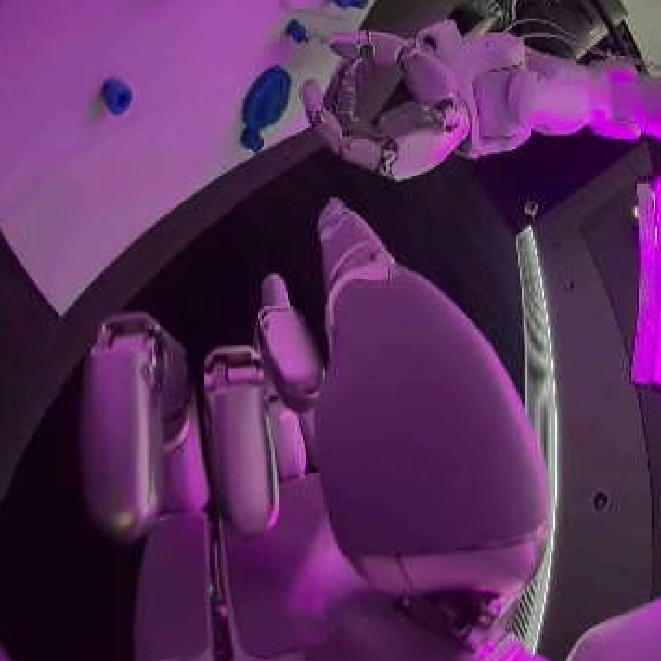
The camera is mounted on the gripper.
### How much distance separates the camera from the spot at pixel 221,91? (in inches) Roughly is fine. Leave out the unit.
6

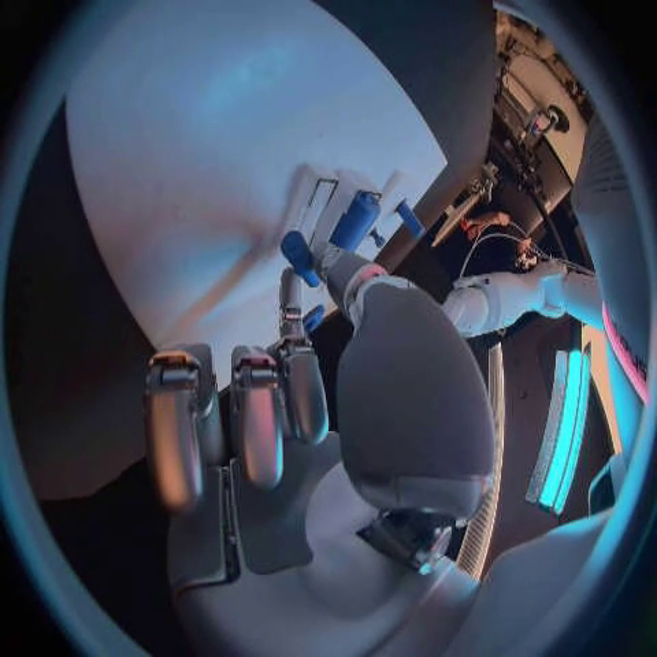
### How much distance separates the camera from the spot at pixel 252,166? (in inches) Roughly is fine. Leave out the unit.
3

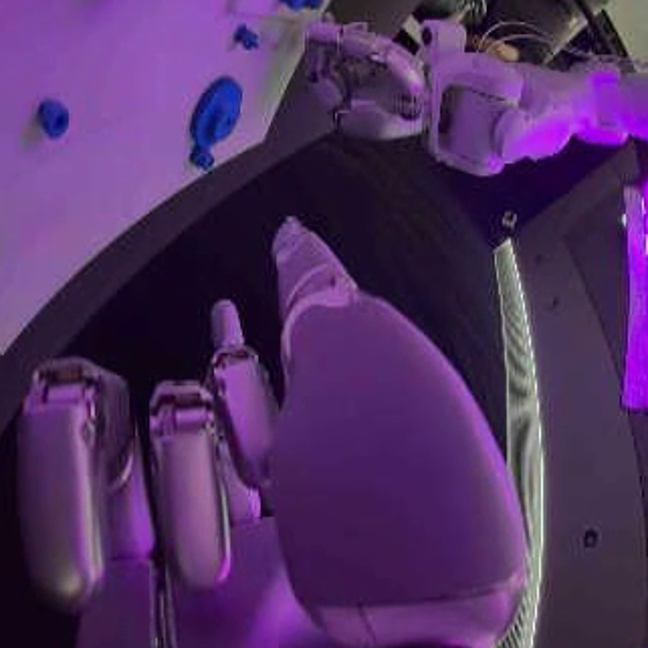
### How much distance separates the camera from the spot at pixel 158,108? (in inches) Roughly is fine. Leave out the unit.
6

